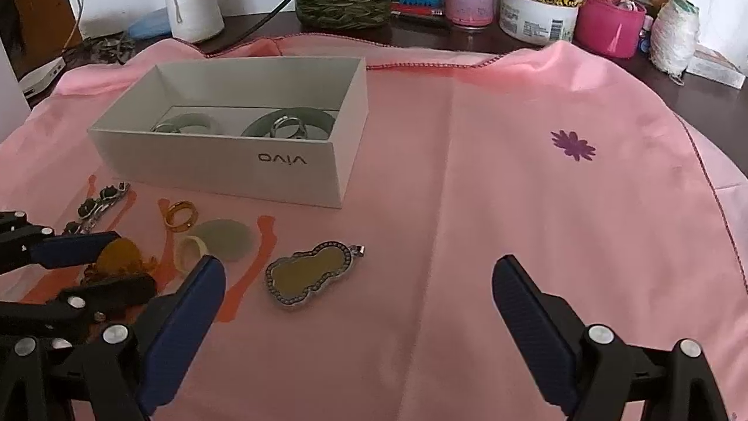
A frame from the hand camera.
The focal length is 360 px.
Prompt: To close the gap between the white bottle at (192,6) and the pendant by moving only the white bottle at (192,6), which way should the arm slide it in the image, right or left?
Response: right

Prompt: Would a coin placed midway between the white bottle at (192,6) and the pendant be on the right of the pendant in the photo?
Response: no

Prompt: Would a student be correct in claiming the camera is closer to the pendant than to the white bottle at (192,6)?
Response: yes

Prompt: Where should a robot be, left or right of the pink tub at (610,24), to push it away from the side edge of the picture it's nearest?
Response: right

